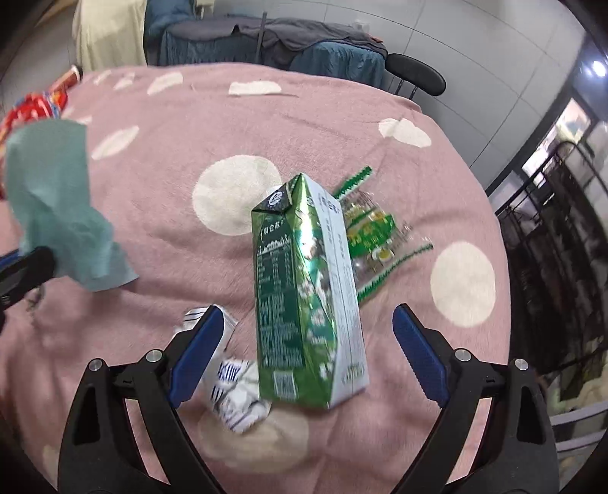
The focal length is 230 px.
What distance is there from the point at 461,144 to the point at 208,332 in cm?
125.3

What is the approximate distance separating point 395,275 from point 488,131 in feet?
3.666

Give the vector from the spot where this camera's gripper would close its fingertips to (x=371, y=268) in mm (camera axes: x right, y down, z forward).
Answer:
(41, -21, 24)

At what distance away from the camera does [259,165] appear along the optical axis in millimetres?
181

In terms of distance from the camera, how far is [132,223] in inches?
5.47

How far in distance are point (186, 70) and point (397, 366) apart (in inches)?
21.06

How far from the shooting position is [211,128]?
198mm

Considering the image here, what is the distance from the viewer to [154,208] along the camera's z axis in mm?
150

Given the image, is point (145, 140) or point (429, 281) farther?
point (145, 140)

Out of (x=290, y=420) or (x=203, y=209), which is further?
(x=203, y=209)

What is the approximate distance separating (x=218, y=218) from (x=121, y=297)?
92 mm

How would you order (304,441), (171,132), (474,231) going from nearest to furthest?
(304,441) < (474,231) < (171,132)

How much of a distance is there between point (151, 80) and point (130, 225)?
39.8cm

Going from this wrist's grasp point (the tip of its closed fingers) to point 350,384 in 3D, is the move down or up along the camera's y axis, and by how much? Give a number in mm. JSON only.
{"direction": "down", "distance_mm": 32}

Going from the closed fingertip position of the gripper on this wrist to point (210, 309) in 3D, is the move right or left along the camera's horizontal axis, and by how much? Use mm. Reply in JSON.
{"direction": "left", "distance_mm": 49}

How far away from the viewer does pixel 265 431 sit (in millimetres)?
94

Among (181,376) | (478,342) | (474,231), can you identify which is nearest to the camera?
(181,376)

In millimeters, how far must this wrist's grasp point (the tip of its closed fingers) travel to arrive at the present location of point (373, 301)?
53

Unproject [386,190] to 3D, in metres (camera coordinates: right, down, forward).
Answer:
(0.063, -0.044, 0.178)

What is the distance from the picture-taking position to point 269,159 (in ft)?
0.605

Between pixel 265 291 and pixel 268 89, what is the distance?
0.263 meters

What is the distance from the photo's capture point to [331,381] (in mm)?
90

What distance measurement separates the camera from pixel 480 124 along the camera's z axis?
0.760 meters

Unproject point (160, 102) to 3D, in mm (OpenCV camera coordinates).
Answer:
(-213, -206, 240)

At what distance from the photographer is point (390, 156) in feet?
0.641

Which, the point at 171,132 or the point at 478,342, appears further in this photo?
the point at 171,132

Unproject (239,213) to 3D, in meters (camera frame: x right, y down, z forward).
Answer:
(-0.052, -0.024, 0.171)
